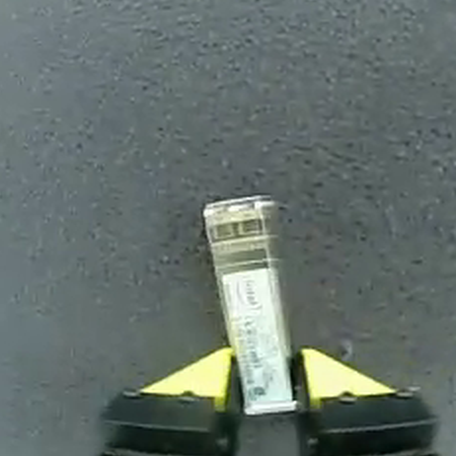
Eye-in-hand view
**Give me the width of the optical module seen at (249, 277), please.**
15 mm

